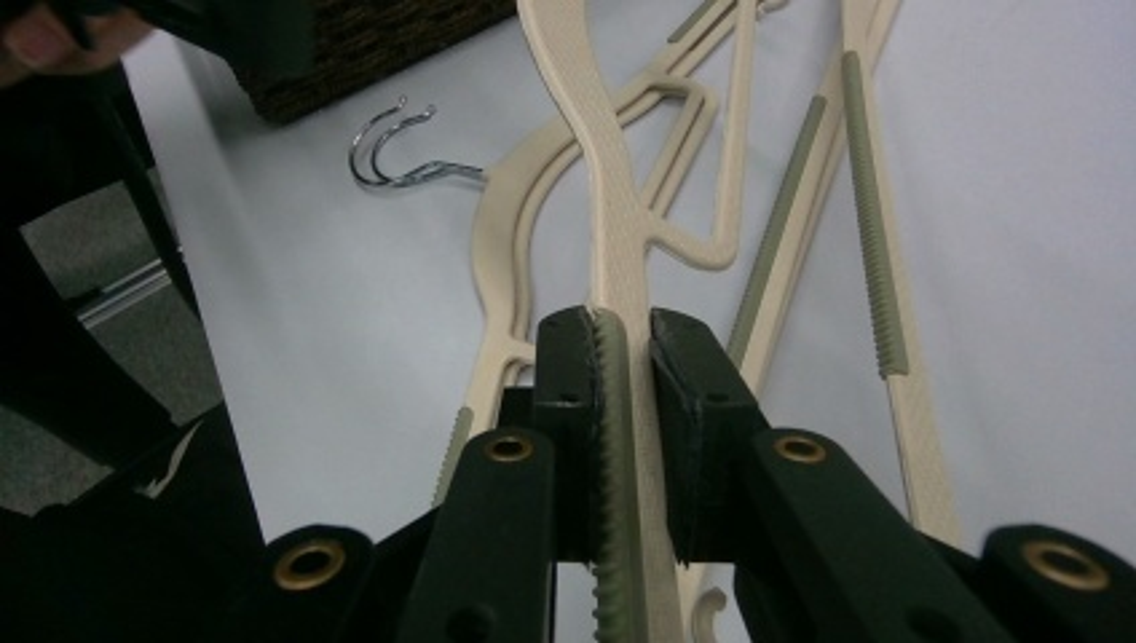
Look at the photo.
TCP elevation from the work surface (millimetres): 77
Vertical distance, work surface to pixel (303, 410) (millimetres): 0
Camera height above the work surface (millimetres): 176
